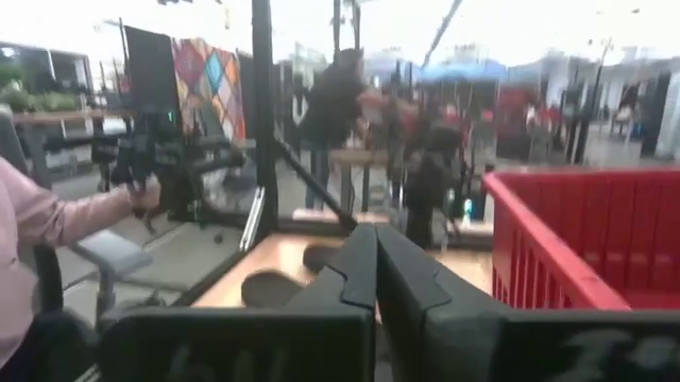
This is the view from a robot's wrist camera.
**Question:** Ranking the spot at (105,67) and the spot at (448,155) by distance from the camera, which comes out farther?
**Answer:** the spot at (105,67)

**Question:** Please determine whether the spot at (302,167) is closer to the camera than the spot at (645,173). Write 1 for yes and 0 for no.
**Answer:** 0

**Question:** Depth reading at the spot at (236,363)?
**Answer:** 1.4 inches

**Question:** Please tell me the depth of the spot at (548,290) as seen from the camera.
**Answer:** 12.4 inches

